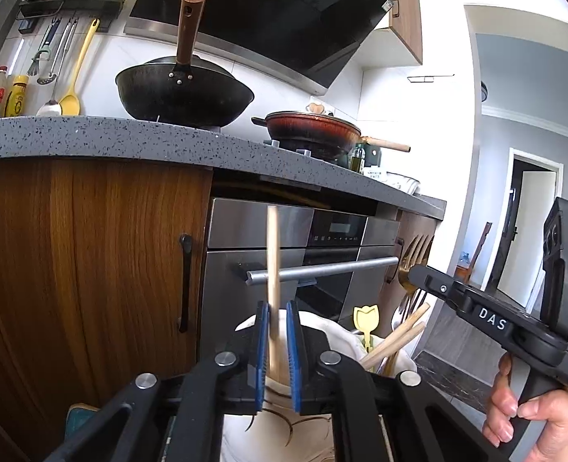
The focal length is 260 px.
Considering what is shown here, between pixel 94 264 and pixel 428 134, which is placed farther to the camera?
pixel 428 134

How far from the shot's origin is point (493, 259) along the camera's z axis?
2624 mm

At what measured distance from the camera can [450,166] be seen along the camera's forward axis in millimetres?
952

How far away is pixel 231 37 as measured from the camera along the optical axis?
717mm

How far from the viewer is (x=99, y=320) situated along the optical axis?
0.877 feet

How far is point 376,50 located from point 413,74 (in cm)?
23.2

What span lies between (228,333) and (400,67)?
1485 mm

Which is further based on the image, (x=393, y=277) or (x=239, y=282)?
(x=393, y=277)

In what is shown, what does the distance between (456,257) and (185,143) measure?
4.148 feet

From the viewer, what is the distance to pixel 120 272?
278 mm

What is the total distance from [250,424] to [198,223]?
10.76 inches

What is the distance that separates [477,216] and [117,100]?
383.1cm

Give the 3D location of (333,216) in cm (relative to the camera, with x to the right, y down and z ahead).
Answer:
(10.2, -3.1, 51.9)

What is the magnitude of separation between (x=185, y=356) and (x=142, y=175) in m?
0.298

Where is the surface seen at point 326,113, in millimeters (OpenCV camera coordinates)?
(221, -603, 1196)

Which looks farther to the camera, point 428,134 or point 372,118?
point 372,118

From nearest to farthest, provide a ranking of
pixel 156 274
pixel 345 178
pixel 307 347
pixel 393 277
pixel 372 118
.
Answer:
pixel 307 347 → pixel 156 274 → pixel 345 178 → pixel 393 277 → pixel 372 118

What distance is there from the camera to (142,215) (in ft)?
0.929

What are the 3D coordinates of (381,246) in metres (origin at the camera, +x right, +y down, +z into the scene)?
(0.279, 0.041, 0.692)

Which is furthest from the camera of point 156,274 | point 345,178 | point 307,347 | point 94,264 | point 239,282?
point 345,178

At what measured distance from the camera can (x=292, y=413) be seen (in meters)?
0.108

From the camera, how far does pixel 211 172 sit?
1.091ft

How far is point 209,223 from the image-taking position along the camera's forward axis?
1.146 ft
